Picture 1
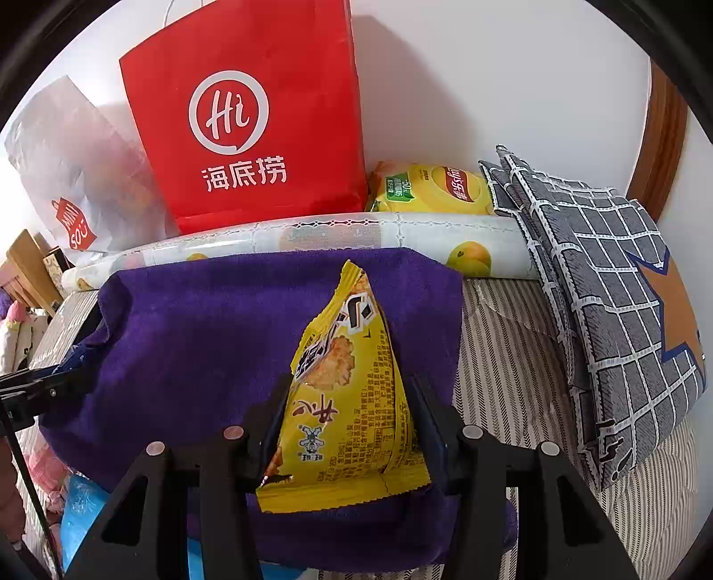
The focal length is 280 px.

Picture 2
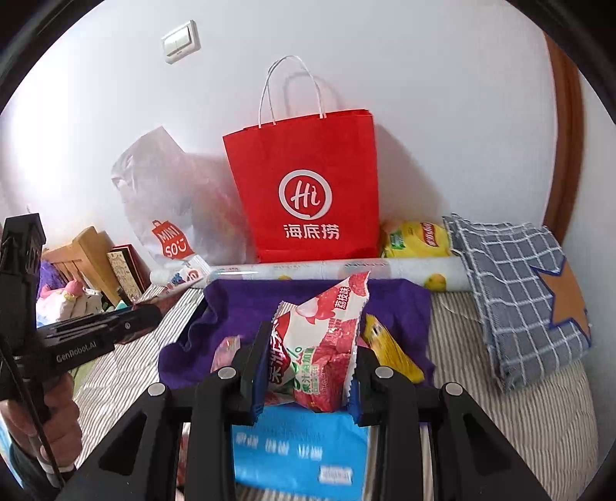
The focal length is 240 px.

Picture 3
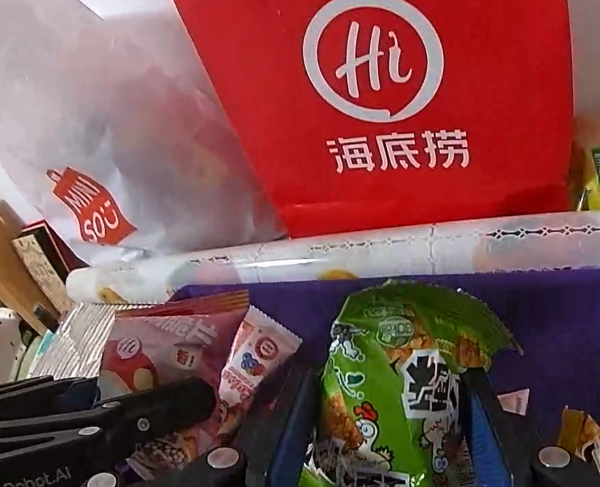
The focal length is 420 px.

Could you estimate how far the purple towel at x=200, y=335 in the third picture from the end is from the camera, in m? 0.206m
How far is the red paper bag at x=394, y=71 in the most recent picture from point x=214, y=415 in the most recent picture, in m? 0.203m
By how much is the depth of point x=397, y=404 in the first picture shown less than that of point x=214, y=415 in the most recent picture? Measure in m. 0.080m
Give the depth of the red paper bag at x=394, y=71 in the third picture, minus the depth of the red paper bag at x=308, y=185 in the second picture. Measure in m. -0.119m
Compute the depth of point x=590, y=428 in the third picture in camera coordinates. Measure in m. 0.109m
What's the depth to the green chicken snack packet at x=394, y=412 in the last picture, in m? 0.089m
